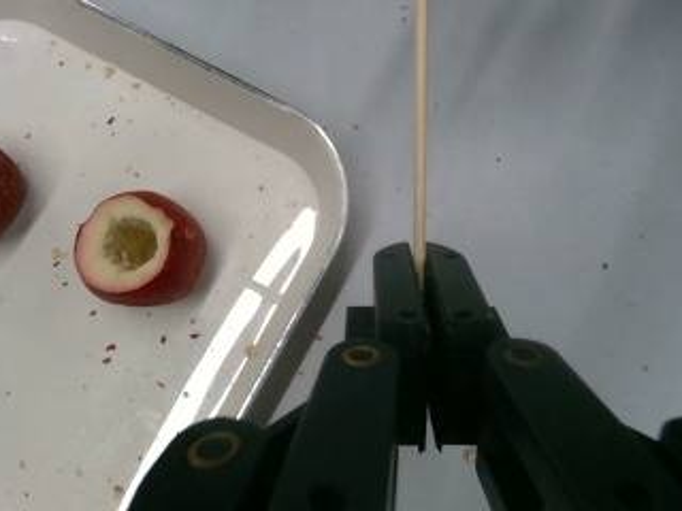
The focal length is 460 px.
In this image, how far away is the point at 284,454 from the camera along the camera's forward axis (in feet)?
0.21

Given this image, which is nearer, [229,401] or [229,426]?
[229,426]

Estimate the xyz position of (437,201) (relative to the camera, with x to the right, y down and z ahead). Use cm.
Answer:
(3.0, -1.7, 14.0)

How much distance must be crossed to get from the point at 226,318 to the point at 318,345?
27mm

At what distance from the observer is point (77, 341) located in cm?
13.4

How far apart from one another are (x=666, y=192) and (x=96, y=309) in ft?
0.57

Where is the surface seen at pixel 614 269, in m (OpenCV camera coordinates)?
(0.082, 0.004, 0.133)

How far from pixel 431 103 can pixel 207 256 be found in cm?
8.3

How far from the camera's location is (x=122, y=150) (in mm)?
143

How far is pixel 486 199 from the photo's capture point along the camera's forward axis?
5.47 inches

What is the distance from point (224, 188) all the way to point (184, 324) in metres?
0.04

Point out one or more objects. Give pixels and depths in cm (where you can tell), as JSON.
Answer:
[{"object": "tray", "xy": [327, 186], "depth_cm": 13.2}, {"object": "skewer", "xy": [420, 128]}]

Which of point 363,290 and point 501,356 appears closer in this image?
point 501,356

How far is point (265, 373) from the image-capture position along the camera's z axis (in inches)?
4.53

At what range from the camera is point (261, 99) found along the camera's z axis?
127 mm

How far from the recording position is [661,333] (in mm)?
129

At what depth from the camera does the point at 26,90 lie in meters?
0.15
